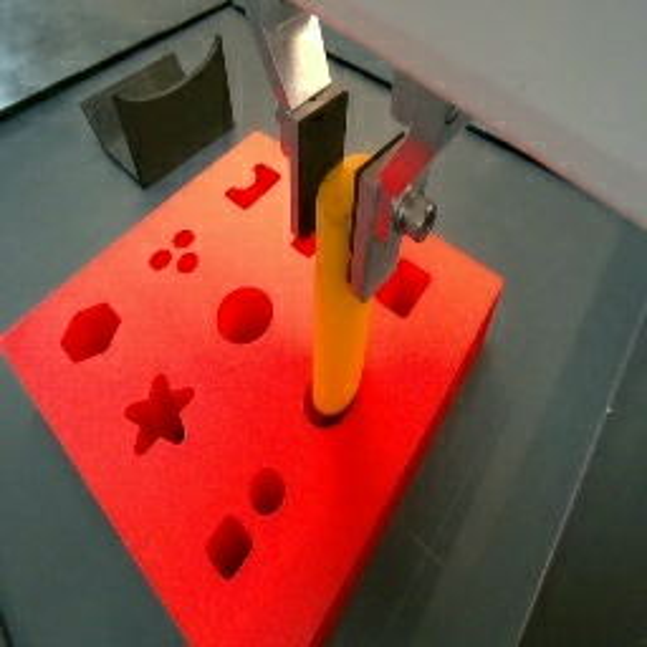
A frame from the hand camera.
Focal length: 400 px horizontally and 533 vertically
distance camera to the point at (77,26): 512 millimetres
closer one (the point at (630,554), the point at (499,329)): The point at (630,554)
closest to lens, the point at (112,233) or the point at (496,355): The point at (496,355)
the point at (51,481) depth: 250 millimetres
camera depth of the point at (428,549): 223 millimetres
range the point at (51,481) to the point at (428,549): 235 millimetres
